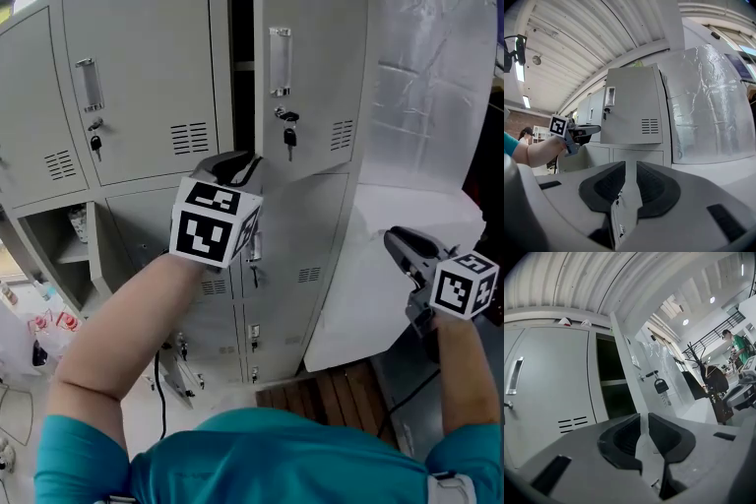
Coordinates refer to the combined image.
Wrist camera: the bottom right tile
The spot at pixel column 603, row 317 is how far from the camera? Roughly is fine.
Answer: 102 cm
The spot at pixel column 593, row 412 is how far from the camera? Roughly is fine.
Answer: 17 cm
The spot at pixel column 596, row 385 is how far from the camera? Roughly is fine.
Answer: 20 cm
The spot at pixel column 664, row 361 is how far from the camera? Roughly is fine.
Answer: 61 cm
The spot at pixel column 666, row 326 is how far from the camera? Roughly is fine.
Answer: 381 cm
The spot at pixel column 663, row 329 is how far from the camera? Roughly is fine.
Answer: 393 cm
